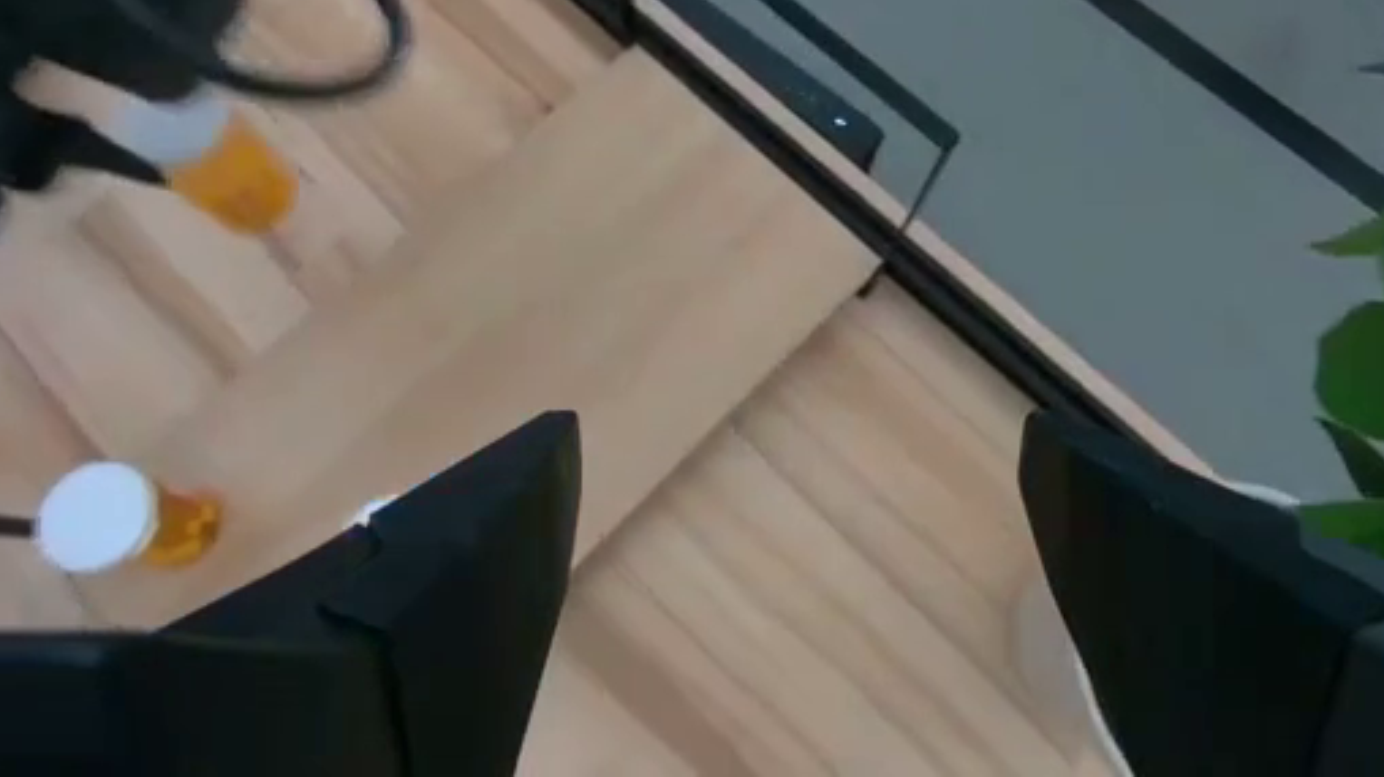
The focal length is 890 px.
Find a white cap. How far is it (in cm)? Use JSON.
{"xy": [96, 522], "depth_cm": 36.8}
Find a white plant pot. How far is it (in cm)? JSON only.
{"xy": [1045, 656], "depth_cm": 41.7}
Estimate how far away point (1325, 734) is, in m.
0.060
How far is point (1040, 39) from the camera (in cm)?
159.3
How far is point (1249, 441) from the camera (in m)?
1.371
